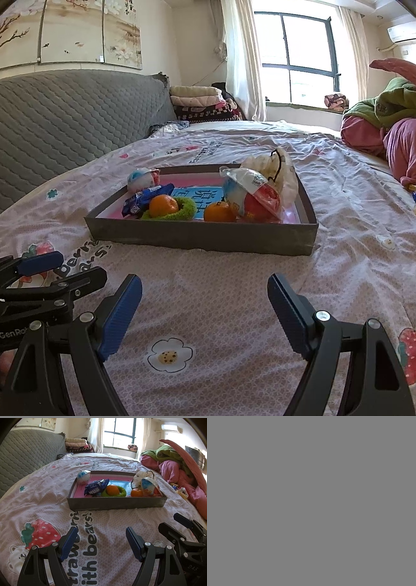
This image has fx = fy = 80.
Tell me the distance between the camera and the spot at (112, 565).
1. 4 in 2. 1 in 3. 2 in
1
How far away from the viewer does the spot at (38, 470) sit?
1. 17 in 2. 9 in
1
Depth estimate for the spot at (69, 463), please.
1. 12 in 2. 21 in
2
Of the two, the round blue-and-white wrapped ball at (83, 477) and the shallow grey cardboard tray at (116, 503), which is closest to the camera?
1. the shallow grey cardboard tray 2. the round blue-and-white wrapped ball
1
How far is the pink printed bedsheet at (116, 518) from where the picture was taken?
1. 7 in 2. 4 in
1
How far does the camera sit from the blue crinkled snack packet at (96, 487)?
1. 5 in 2. 3 in 3. 8 in 4. 14 in
3
